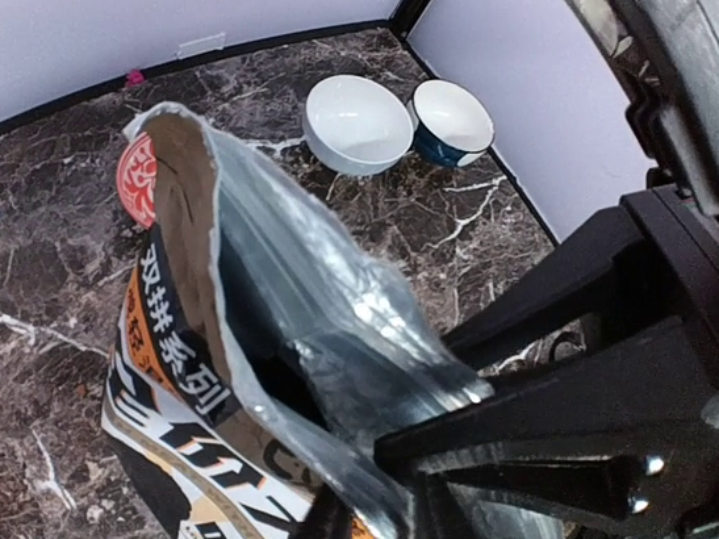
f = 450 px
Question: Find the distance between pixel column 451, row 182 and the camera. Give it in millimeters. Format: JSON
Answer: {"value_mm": 550}

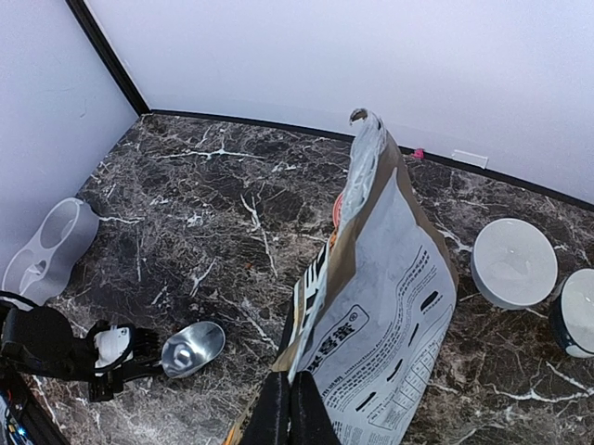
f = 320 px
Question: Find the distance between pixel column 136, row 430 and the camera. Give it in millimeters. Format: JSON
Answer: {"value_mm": 356}

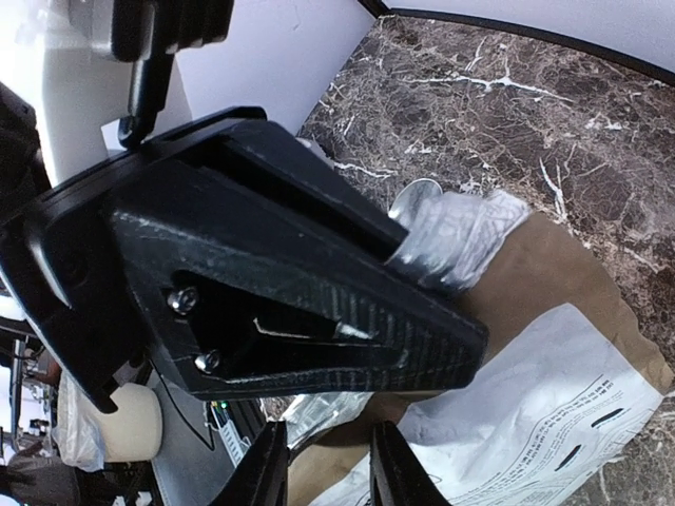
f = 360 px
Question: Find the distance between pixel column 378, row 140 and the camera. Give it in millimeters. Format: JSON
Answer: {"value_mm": 536}

